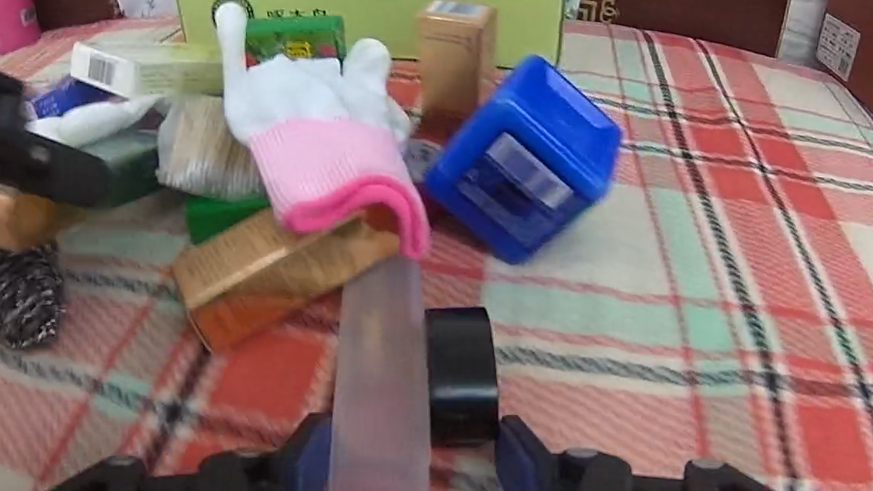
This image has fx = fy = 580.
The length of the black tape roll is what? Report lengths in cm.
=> 3.8 centimetres
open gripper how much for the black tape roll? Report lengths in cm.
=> 1.8 centimetres
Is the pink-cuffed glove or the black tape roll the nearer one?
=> the black tape roll
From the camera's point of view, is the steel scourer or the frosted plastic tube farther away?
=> the steel scourer
